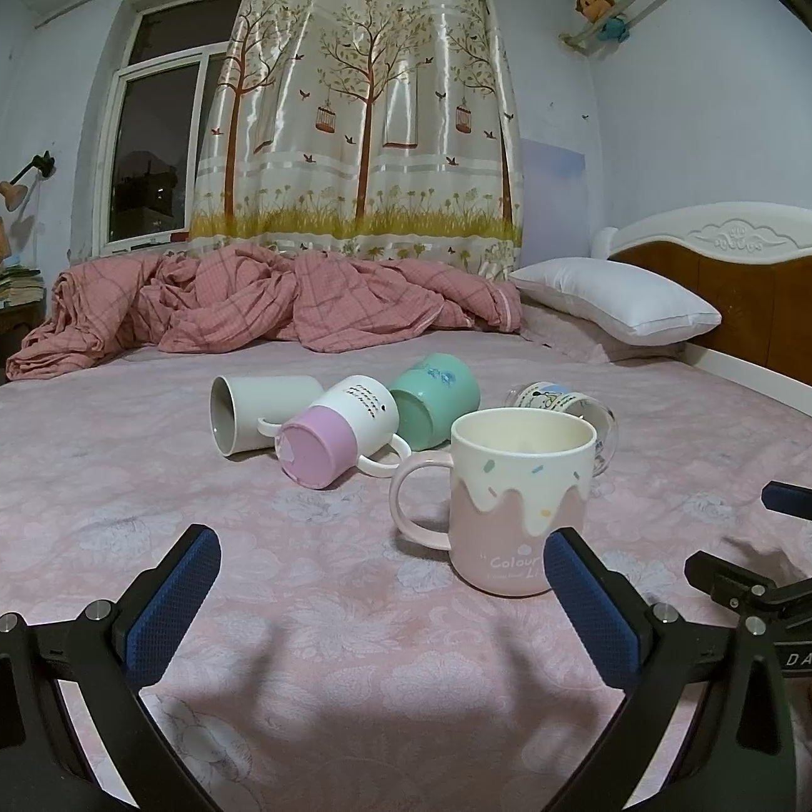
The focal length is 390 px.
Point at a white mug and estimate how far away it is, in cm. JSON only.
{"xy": [351, 421], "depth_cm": 33.4}
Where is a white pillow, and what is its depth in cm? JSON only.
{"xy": [643, 308], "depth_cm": 73.2}
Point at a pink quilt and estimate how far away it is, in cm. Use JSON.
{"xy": [334, 303], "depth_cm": 102.9}
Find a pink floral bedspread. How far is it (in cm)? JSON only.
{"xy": [337, 675], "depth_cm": 14.6}
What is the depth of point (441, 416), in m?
0.385
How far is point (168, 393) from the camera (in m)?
0.568
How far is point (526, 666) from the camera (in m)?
0.146
